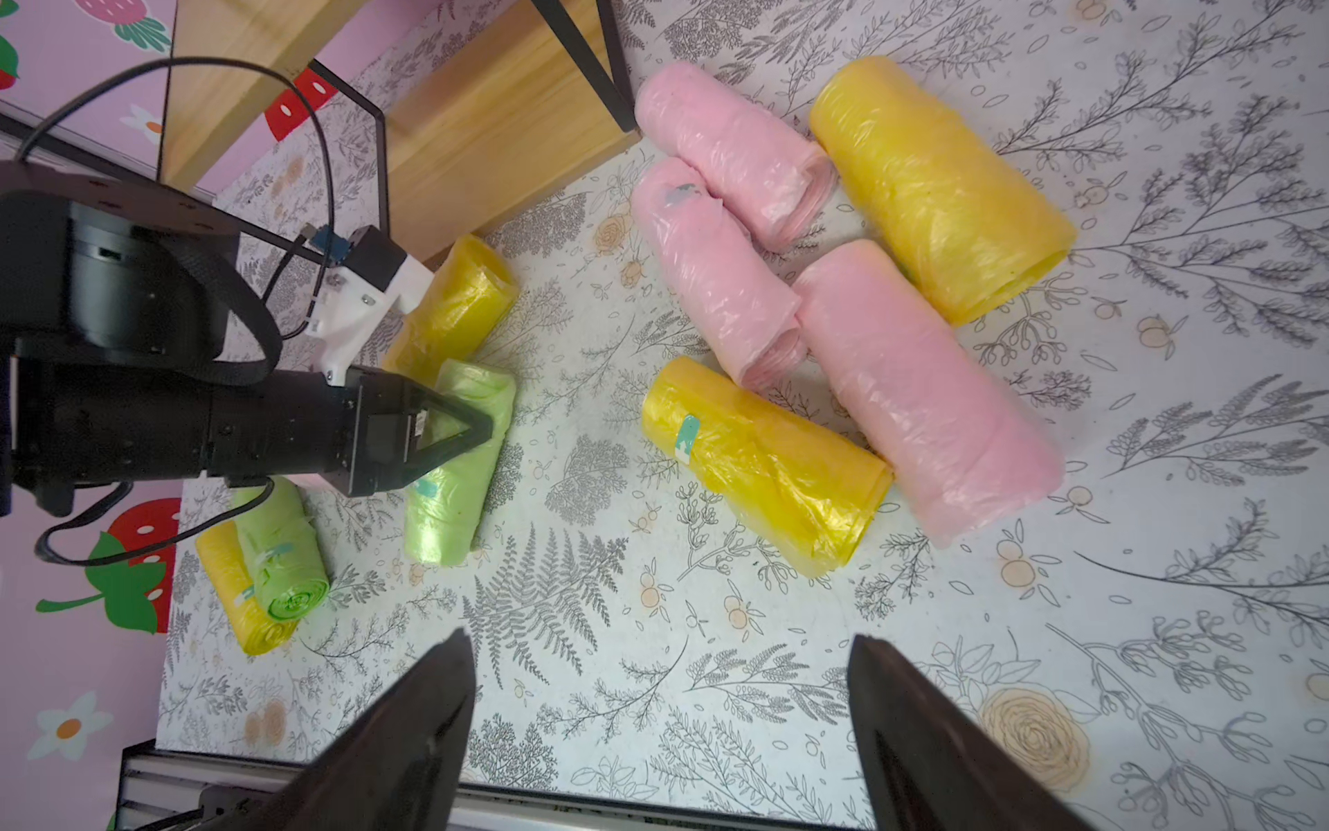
[request] Which direction, right or left, should a viewer glance to move from the pale pink roll at pixel (x=768, y=171) over to the yellow roll at pixel (x=976, y=235) in this picture?
[reply] right
[request] Reading the objects left to right like words in a sentence, does the light green roll at pixel (x=445, y=497) come after or before the yellow roll at pixel (x=976, y=235)?
[reply] before
[request] A scan reads the image's pixels row by row starting from the bottom. Which does it reach first, the pale pink roll at pixel (x=768, y=171) or the light green roll at pixel (x=445, y=497)?
[reply] the light green roll
[request] After turning the image 90 degrees counterclockwise, is the pale pink roll at pixel (x=768, y=171) above or below the light green roll at pixel (x=445, y=497)?
[reply] above
